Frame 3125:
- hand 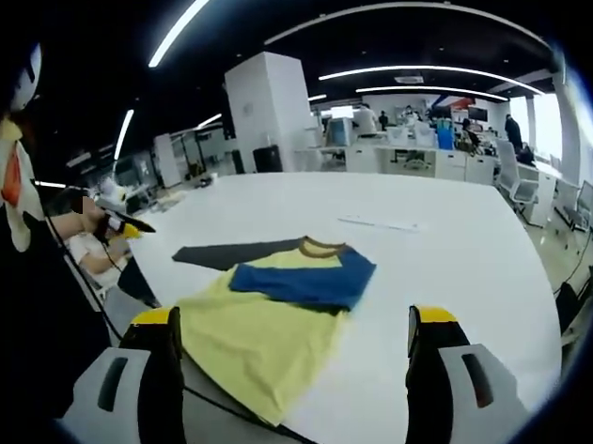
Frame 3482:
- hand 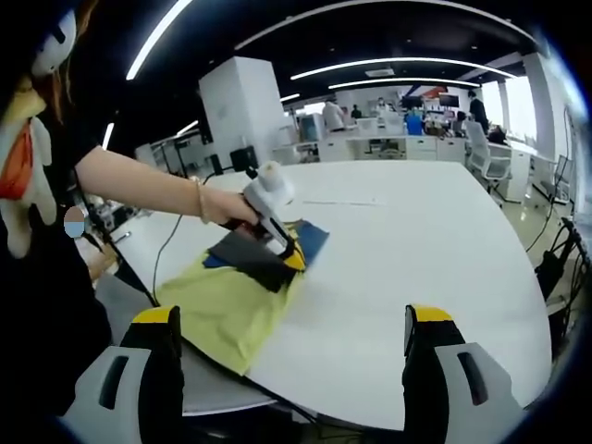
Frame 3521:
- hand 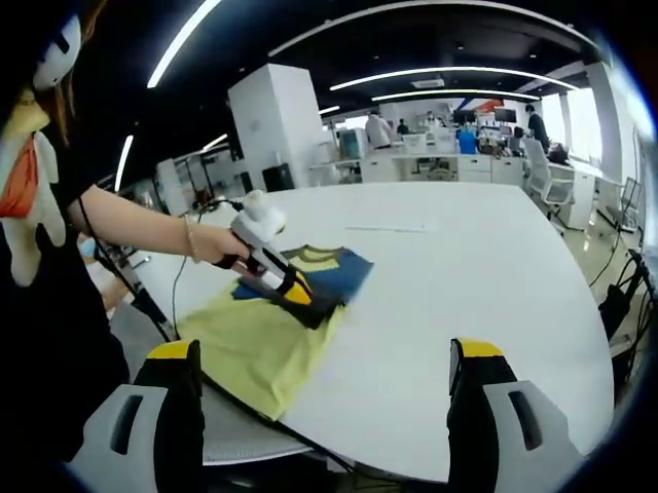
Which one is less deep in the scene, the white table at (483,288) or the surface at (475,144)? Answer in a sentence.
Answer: That's the white table at (483,288).
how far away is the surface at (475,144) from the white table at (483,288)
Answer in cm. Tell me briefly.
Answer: About 231.7 cm.
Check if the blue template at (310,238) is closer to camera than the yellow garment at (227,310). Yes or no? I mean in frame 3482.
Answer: no
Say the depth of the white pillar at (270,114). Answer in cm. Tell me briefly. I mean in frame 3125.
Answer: About 275.4 cm from the camera.
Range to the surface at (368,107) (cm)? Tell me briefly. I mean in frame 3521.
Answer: Around 557.9 cm.
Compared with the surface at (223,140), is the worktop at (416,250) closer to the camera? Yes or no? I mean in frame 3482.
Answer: yes
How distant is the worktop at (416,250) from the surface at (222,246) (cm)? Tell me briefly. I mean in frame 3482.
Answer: Best guess: 51.3 cm.
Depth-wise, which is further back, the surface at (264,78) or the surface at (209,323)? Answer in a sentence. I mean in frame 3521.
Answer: I think the surface at (264,78).
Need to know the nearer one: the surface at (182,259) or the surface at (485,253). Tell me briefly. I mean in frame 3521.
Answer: The surface at (485,253), by the look of it.
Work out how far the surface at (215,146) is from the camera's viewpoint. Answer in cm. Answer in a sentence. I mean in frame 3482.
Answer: Its depth is about 338.1 cm.
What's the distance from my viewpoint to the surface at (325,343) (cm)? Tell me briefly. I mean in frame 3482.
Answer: About 24.7 cm from the camera.
